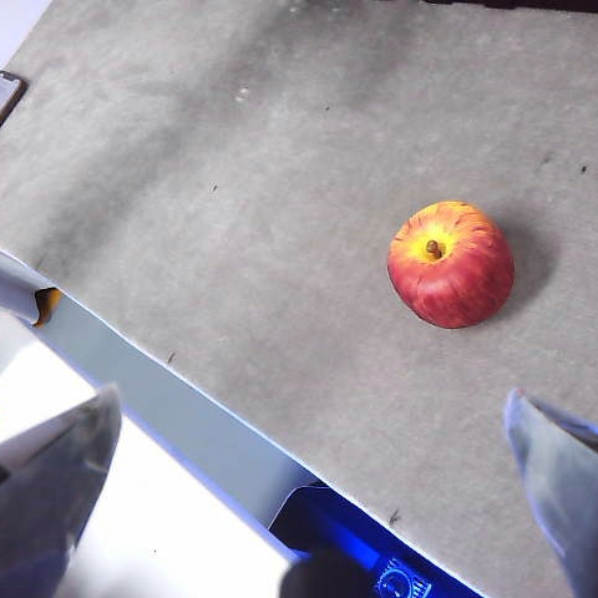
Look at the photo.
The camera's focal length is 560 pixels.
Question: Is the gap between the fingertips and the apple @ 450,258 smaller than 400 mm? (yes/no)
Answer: Yes

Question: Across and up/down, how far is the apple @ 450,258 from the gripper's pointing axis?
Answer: Right by 74 mm / down by 20 mm

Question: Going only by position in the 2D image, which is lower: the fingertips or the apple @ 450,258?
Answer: The fingertips

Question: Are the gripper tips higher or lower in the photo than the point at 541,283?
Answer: Lower

